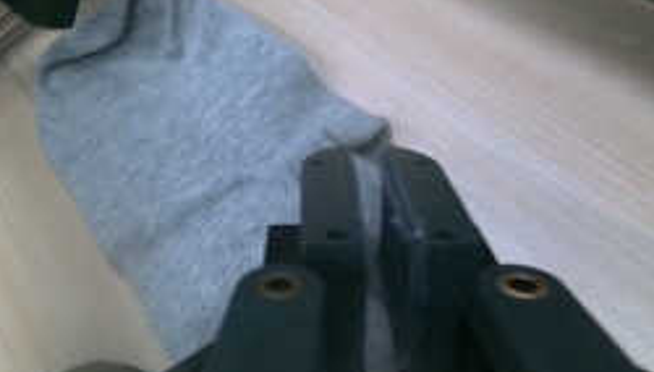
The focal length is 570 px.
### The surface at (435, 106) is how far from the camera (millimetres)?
151 millimetres

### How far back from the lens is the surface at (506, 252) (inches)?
5 inches

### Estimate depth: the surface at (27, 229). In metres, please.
0.17 metres

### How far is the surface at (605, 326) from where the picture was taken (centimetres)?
12 centimetres

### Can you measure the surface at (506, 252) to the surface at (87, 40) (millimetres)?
147 millimetres

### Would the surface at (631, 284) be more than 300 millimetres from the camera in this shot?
No

